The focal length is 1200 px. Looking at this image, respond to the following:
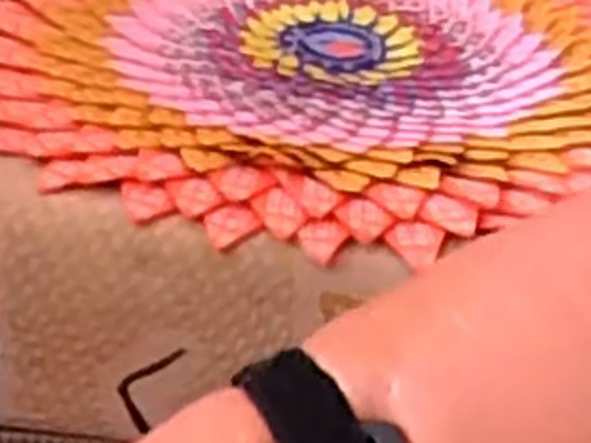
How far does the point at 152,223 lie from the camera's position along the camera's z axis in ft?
1.92

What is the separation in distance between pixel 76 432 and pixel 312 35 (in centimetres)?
30.1

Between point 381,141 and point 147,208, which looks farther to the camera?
point 381,141

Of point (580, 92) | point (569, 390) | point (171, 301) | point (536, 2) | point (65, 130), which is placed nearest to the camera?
point (569, 390)

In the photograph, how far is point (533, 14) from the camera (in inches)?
32.68

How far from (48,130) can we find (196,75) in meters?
0.11

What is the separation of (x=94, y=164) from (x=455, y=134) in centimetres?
20.4

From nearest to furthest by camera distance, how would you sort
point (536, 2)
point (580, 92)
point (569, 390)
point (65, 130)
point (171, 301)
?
point (569, 390), point (171, 301), point (65, 130), point (580, 92), point (536, 2)

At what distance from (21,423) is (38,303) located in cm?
7.7

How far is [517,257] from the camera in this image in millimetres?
320

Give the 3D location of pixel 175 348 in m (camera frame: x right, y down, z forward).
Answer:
(-0.058, 0.062, 0.591)

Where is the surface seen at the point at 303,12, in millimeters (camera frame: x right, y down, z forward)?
(5, -141, 806)

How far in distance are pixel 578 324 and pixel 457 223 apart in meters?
0.29

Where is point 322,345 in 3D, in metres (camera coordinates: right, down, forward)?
(0.007, 0.032, 0.316)

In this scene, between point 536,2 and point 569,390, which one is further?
point 536,2

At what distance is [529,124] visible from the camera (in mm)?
691

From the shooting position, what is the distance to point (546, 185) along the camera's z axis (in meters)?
0.63

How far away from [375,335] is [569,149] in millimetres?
385

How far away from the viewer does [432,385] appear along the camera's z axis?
29.8cm

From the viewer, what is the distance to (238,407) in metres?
0.30

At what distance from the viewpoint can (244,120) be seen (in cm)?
67.6

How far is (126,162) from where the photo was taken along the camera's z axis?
0.61m

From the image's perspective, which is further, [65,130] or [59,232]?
[65,130]
